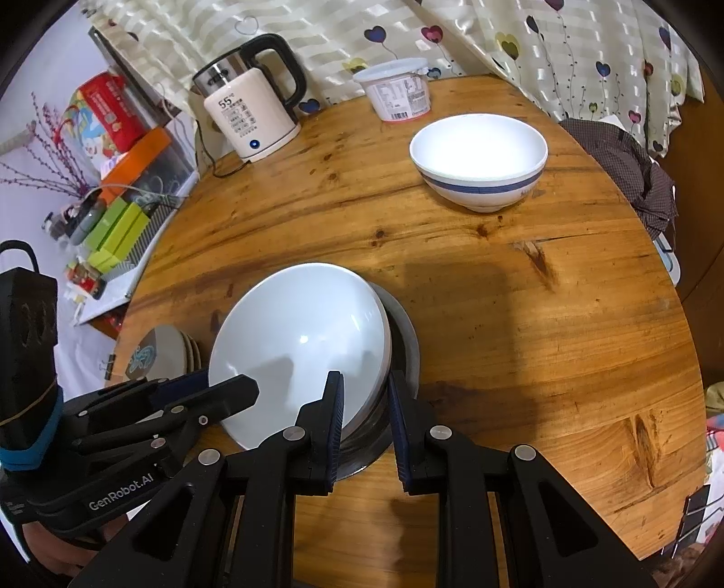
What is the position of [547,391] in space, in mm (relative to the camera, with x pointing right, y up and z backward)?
(112, -51, -134)

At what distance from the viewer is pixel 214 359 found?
15.6 cm

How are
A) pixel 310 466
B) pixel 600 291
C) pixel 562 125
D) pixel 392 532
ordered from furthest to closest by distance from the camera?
1. pixel 562 125
2. pixel 600 291
3. pixel 392 532
4. pixel 310 466

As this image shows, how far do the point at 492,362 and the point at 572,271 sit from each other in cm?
9.6

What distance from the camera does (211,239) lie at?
1.212ft

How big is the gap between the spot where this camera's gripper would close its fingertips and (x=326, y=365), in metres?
0.044

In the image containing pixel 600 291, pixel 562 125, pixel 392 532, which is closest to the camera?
pixel 392 532

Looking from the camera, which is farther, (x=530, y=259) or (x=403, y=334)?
(x=530, y=259)

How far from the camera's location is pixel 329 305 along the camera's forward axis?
16.7 centimetres

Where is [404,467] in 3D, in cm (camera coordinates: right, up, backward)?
(1.2, -4.6, -7.0)

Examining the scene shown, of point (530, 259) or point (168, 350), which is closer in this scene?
point (530, 259)

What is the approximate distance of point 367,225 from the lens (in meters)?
0.256

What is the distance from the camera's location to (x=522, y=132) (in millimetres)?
171

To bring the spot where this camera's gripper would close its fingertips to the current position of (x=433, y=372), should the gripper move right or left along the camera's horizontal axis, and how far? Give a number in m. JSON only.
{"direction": "right", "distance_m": 0.045}

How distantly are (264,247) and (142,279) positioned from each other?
0.361 meters

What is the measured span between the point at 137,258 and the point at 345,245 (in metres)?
0.579

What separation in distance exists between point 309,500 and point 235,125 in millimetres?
568

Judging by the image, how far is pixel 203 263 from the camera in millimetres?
343

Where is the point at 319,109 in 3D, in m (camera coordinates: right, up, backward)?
(-0.098, 0.463, -0.525)

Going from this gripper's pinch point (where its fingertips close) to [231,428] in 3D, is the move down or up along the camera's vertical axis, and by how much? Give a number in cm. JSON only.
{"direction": "down", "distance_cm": 3.2}

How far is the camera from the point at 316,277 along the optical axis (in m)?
0.166

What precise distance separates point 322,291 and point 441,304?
0.271 feet

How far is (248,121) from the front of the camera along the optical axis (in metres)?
0.399

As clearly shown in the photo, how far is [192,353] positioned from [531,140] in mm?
356

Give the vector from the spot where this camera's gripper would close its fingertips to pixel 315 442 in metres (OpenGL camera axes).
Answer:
(-0.015, -0.004, 0.053)

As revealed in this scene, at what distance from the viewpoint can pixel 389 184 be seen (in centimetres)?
27.7

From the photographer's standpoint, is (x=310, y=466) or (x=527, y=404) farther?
(x=527, y=404)
